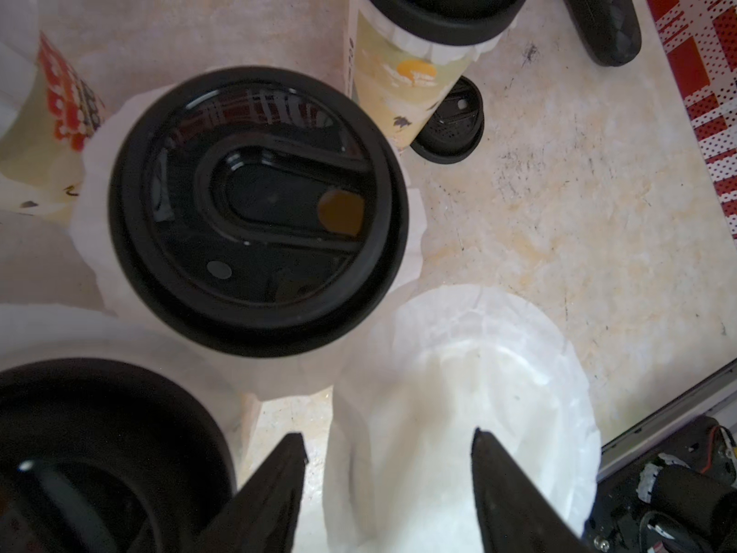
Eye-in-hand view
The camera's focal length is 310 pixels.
Input: From this vantage point, how far off is the leak-proof paper at pixel (475,364)?
Output: 112 mm.
Input: How far into the scene is point (181,251), counting from the camera?
Output: 83 mm.
Input: Is point (570,508) more in the foreground than point (643,55)? Reply YES or NO.
Output: YES.
Input: I'd like the distance from the camera to point (126,512).
Output: 81 mm.
